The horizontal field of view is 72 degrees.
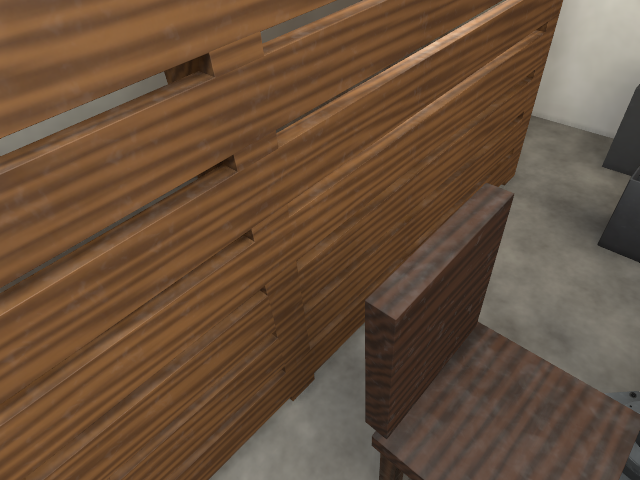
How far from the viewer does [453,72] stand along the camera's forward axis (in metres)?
1.70

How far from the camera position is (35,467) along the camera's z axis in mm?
1025

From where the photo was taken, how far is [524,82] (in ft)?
7.77

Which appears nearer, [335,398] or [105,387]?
[105,387]

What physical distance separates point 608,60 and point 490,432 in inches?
110.63

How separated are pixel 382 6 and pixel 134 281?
0.97 m

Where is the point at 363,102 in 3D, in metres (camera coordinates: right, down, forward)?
(0.133, -0.420, 1.352)

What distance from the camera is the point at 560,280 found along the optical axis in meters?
2.29

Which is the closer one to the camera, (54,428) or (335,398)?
(54,428)

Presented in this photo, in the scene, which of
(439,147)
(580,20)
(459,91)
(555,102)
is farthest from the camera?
(555,102)

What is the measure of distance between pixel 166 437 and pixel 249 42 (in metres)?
1.15

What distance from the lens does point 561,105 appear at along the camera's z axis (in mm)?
3310

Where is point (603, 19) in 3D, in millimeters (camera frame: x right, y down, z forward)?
(1821, -1417, 2844)

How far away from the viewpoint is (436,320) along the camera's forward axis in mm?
1117

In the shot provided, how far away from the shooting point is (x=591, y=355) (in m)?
1.97

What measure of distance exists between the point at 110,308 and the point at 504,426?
3.668 feet

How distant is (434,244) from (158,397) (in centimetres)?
86.5

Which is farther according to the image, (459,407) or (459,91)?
(459,91)

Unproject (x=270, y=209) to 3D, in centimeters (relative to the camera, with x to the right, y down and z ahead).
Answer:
(-13.9, -8.6, 124.6)

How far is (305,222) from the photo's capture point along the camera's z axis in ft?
4.59

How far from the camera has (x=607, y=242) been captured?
94.37 inches

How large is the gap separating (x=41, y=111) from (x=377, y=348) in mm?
794

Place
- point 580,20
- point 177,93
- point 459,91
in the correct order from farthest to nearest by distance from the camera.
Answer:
1. point 580,20
2. point 459,91
3. point 177,93
